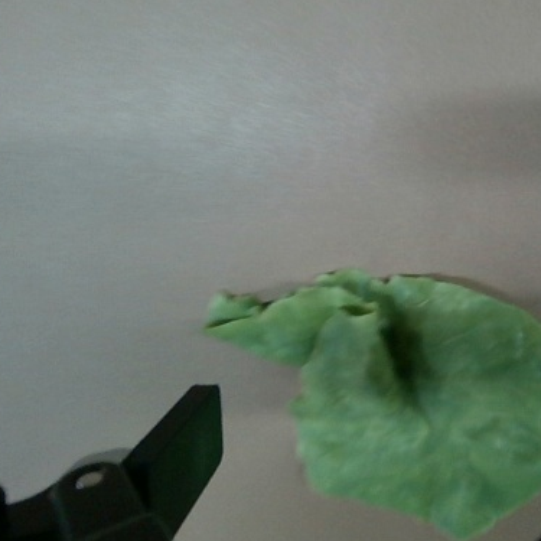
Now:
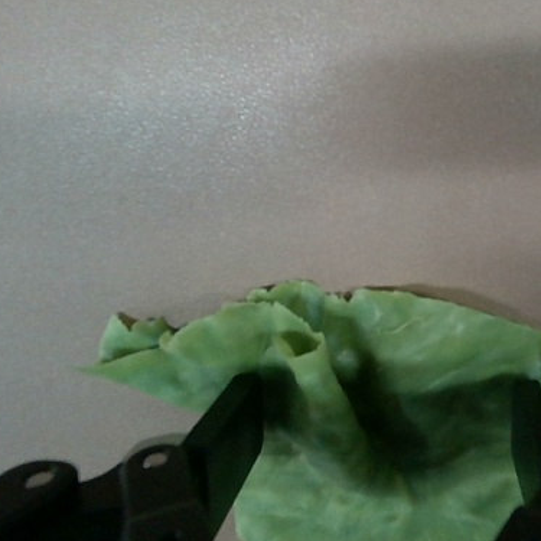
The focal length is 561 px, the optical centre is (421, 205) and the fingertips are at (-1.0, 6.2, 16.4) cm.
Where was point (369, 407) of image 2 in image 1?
[399, 358]
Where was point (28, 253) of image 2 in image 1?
[157, 244]
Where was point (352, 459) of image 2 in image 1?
[387, 397]
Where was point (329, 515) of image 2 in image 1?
[367, 439]
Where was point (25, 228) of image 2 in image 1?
[156, 227]
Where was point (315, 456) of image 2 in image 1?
[358, 396]
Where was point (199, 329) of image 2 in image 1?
[282, 306]
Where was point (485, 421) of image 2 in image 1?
[482, 372]
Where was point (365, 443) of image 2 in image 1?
[397, 384]
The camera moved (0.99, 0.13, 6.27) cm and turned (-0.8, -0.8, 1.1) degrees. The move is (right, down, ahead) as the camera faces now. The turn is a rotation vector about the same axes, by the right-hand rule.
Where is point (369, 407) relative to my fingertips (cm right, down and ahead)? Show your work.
Same point in image 1: (399, 358)
Lens distortion: small
With the camera's turn undone = (399, 358) rotated by (0.8, 0.8, -1.1) degrees = (410, 350)
Shift in y = 350 − 407 = -57 px
Pixels from centre = 350 − 205 = 145 px
Depth = (focal length × move down − pixels from centre × move ahead) ÷ shift = (561 × 0.13 − 145 × 6.27) ÷ (-57) = (72.93 − 909.15) ÷ (-57) = -836.22 ÷ (-57) = 14.7 cm
Right of the camera = (x − centre x) × depth ÷ focal length = (369 − 421) × 14.7 ÷ 561 = -1.4 cm
Down from the camera = (y − centre y) × depth ÷ focal length = (407 − 205) × 14.7 ÷ 561 = 5.3 cm
From the fingertips = (right, down, depth) − fingertips = (-1.4, 5.3, 14.7) − (-1.0, 6.2, 16.4) = (-0.4, -0.9, -1.7) cm
Between the fingers? maybe
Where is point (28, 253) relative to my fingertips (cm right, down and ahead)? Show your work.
Same point in image 1: (157, 244)
Lens distortion: small
With the camera's turn undone = (157, 244) rotated by (0.8, 0.8, -1.1) degrees = (167, 241)
Shift in x = 167 − 28 = 139 px
Pixels from centre = 167 − 421 = -254 px
Depth = (focal length × move right − pixels from centre × move ahead) ÷ shift = (561 × 0.99 − (-254) × 6.27) ÷ 139 = (555.39 − (-1592.58)) ÷ 139 = 2147.97 ÷ 139 = 15.5 cm
Right of the camera = (x − centre x) × depth ÷ focal length = (28 − 421) × 15.5 ÷ 561 = -10.9 cm
Down from the camera = (y − centre y) × depth ÷ focal length = (253 − 205) × 15.5 ÷ 561 = 1.3 cm
From the fingertips = (right, down, depth) − fingertips = (-10.9, 1.3, 15.5) − (-1.0, 6.2, 16.4) = (-9.9, -4.9, -0.9) cm
Between the fingers? no
